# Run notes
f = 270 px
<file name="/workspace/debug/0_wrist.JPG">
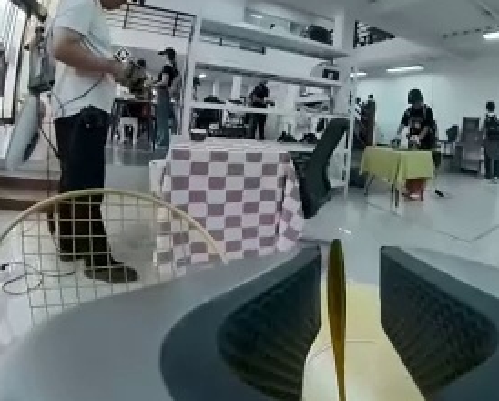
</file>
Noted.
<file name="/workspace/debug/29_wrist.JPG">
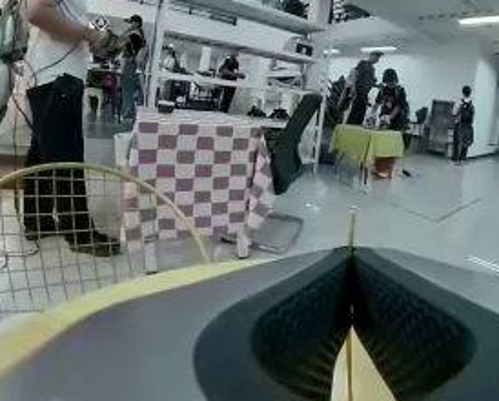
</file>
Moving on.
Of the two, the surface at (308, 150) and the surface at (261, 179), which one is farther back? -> That would be the surface at (308, 150).
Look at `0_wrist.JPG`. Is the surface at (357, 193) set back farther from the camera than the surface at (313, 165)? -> Yes
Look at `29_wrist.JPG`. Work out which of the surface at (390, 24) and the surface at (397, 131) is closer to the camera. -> The surface at (397, 131), by the look of it.
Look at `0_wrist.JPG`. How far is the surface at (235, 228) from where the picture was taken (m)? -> The surface at (235, 228) sits about 1.5 meters away.
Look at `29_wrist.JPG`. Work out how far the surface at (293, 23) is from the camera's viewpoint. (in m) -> Roughly 2.9 meters from the viewpoint.
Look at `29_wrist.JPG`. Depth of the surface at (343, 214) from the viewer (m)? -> I'd say 2.5 meters.
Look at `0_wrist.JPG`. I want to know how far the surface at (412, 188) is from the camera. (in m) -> Its depth is about 3.5 meters.
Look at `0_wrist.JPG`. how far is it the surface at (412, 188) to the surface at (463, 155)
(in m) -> They're about 2.4 meters apart.
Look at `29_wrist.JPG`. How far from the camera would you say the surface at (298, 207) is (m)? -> It's 2.6 meters away.
